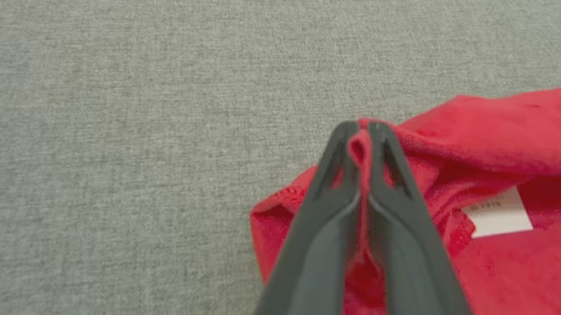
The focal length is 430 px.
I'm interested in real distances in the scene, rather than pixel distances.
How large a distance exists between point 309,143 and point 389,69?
0.055m

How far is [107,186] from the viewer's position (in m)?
0.146

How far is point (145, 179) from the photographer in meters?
0.148

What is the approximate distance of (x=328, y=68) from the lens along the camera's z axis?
7.02 inches

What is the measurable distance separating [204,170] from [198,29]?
71 mm

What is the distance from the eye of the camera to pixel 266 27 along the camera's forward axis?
19.0 centimetres

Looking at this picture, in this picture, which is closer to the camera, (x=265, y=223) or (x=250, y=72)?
(x=265, y=223)

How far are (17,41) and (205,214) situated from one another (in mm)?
110

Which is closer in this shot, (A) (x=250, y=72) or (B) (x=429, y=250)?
(B) (x=429, y=250)

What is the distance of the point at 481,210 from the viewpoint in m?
0.139

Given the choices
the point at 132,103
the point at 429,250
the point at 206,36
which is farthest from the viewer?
the point at 206,36

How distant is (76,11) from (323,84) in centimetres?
11.2

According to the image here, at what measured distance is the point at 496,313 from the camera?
120 mm

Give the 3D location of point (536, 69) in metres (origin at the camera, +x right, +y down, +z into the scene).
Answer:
(0.124, -0.042, 0.186)

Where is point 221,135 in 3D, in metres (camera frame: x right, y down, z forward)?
(-0.021, -0.008, 0.158)

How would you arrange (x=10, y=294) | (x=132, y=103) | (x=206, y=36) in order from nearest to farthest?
(x=10, y=294)
(x=132, y=103)
(x=206, y=36)

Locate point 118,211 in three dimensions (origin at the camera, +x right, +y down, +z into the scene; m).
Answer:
(-0.050, 0.016, 0.143)

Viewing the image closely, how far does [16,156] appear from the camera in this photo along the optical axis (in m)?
0.151

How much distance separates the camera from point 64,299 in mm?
129

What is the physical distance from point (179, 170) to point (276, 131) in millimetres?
37

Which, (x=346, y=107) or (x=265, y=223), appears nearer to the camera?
(x=265, y=223)

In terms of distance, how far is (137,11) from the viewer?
7.53 inches

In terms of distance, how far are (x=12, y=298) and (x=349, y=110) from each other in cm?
12.2
